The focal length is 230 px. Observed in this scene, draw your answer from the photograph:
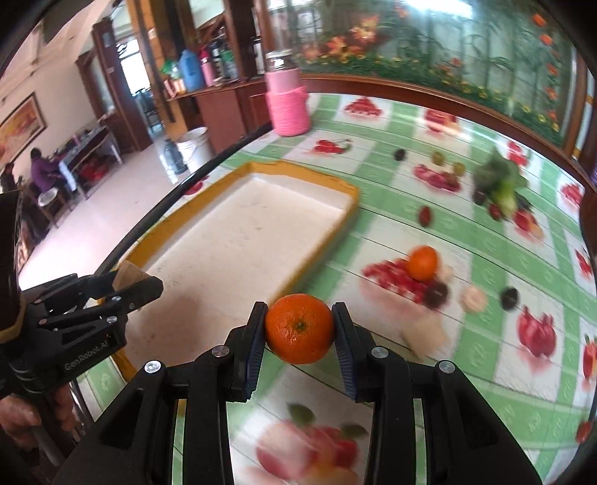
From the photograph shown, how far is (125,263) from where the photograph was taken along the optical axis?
0.490ft

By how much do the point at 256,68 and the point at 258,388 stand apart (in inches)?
66.25

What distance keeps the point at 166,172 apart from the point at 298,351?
2545mm

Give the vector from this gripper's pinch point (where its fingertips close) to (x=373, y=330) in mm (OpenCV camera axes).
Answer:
(67, 36, 57)

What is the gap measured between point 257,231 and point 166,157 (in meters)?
2.096

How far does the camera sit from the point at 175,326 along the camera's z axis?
205 millimetres

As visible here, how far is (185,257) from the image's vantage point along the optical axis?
26.3cm

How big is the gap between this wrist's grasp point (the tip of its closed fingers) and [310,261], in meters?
0.065

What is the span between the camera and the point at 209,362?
0.219ft

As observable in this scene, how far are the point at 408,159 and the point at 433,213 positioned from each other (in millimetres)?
142

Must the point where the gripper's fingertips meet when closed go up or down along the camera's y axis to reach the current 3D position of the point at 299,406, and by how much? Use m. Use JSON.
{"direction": "down", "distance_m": 0.089}

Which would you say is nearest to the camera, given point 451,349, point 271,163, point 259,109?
point 451,349

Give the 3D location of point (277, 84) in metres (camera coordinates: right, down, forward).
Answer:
(-0.037, -0.308, 0.348)

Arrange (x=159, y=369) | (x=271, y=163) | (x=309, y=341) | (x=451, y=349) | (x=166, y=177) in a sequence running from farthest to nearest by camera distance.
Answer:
(x=166, y=177) > (x=271, y=163) > (x=451, y=349) > (x=309, y=341) > (x=159, y=369)

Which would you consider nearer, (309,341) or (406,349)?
(309,341)

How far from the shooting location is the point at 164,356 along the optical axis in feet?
0.603

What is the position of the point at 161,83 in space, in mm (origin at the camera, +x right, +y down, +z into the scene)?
(-1189, -1465, 1359)

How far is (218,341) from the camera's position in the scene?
19.3 cm

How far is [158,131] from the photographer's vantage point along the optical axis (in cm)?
327.4

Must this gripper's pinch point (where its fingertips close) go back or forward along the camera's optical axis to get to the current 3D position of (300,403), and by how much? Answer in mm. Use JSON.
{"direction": "forward", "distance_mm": 25}

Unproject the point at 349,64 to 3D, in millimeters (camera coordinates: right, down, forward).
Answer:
(280, -977, 902)

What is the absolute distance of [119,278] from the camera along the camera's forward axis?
145mm

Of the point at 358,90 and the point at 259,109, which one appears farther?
the point at 259,109

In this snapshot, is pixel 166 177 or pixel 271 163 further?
pixel 166 177

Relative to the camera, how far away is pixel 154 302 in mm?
226

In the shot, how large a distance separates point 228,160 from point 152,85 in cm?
212.6

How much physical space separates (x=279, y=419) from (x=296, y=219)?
0.716ft
